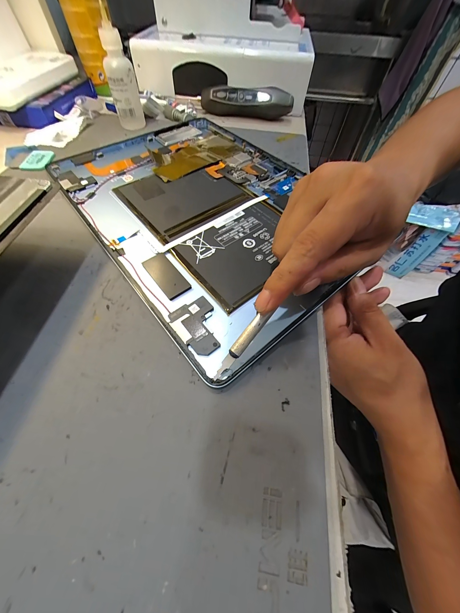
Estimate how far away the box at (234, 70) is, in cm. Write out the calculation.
Edge pixels: (133, 64), (313, 68)
Actual size ≈ 29.5 cm
Apparent size = √((313 − 133)² + (68 − 64)²) = 180 px
Focal length ≈ 220 px
Distance = focal length × actual size ÷ apparent size = 220 × 29.5 ÷ 180 = 36.1 cm
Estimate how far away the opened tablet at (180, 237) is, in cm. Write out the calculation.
Edge pixels: (59, 160), (228, 385)
Actual size ≈ 29.2 cm
Apparent size = √((228 − 59)² + (385 − 160)²) = 281 px
Distance = focal length × actual size ÷ apparent size = 220 × 29.2 ÷ 281 = 22.9 cm
